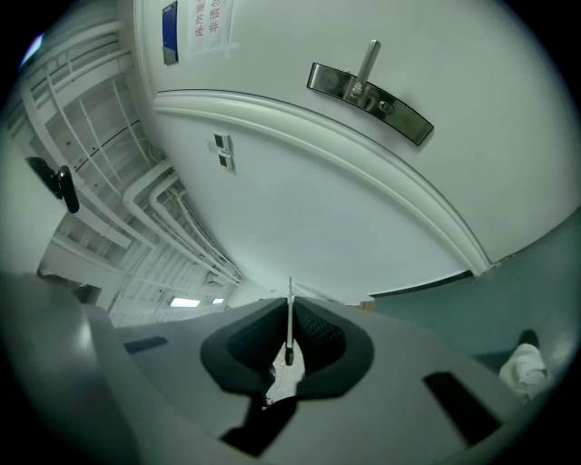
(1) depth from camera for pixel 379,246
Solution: 0.624 metres
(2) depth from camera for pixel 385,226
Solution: 0.514 metres
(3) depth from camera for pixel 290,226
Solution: 0.850 metres
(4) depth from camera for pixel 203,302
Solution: 3.000 metres
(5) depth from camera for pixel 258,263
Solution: 2.084 metres
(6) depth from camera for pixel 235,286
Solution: 4.093 metres
